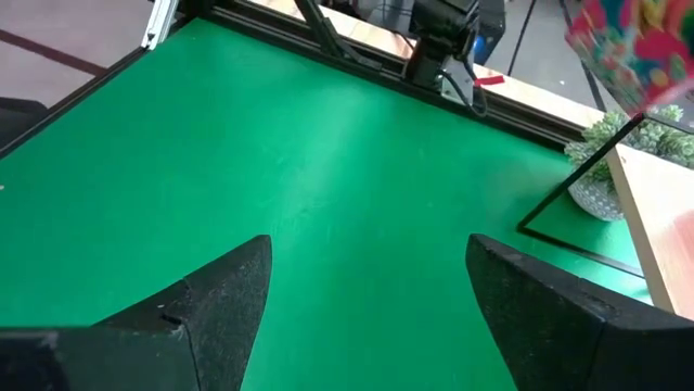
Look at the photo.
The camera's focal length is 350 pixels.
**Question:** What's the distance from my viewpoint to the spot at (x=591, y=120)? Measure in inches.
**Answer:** Approx. 24.4 in

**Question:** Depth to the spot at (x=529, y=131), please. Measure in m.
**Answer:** Approx. 0.539 m

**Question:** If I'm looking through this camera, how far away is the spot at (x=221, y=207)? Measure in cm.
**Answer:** Approx. 34.9 cm

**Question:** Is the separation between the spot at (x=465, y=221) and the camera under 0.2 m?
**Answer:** No

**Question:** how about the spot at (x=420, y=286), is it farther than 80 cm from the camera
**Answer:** No

